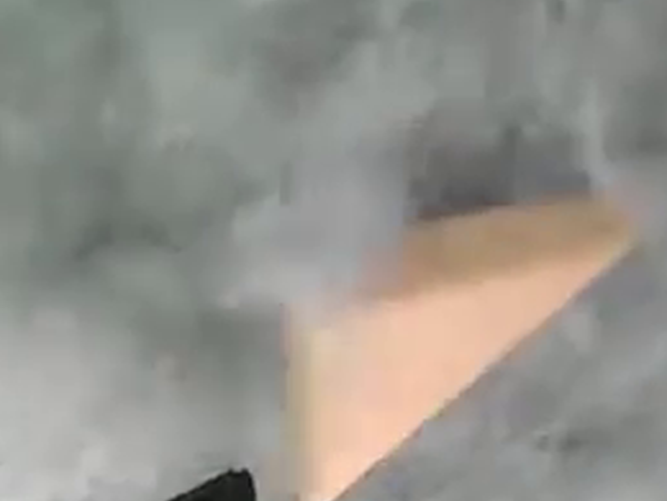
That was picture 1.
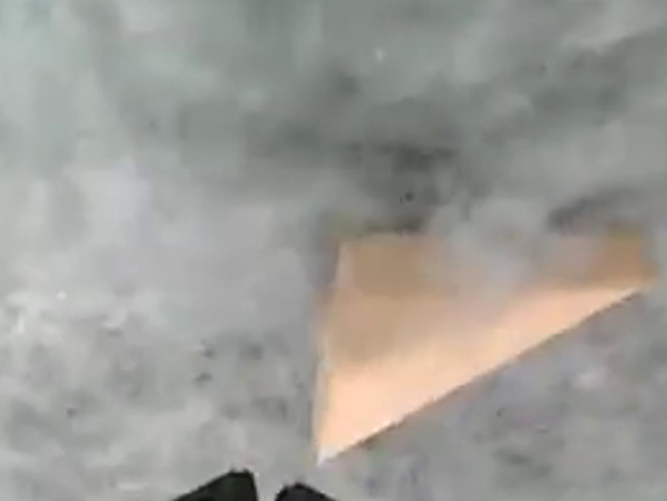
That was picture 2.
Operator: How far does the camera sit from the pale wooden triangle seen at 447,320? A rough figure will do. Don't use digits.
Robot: fourteen centimetres
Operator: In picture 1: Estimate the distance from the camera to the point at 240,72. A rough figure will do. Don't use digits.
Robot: eleven centimetres
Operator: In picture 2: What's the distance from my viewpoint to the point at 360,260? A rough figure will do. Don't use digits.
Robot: fourteen centimetres
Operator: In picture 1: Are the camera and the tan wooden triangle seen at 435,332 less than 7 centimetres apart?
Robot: no
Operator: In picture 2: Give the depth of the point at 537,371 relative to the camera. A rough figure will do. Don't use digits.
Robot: fifteen centimetres
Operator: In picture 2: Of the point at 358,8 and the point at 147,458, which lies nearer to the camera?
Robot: the point at 358,8
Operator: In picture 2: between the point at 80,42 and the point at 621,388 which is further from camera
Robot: the point at 621,388
